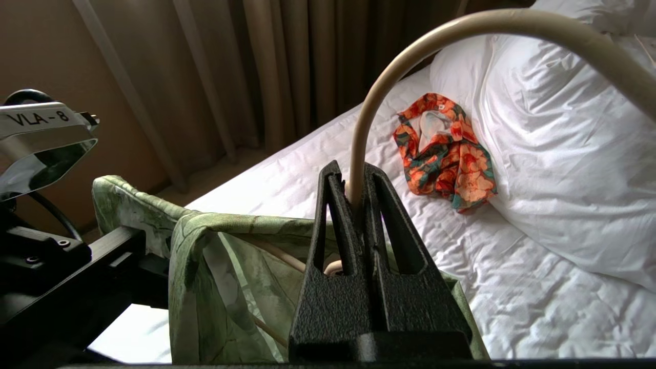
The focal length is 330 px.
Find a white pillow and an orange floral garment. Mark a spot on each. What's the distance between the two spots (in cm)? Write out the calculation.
White pillow: pixel (564, 153), depth ≈ 77.8 cm
Orange floral garment: pixel (445, 148), depth ≈ 93.4 cm
Offset across the image ≈ 23.3 cm
Depth offset = 93.4 - 77.8 = 15.6 cm
Distance = √(offset across the image² + depth offset²) = √(23.3² + 15.6²) = 28.0 cm
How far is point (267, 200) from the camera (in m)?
0.962
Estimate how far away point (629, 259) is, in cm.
74.3
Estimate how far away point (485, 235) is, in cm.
89.2
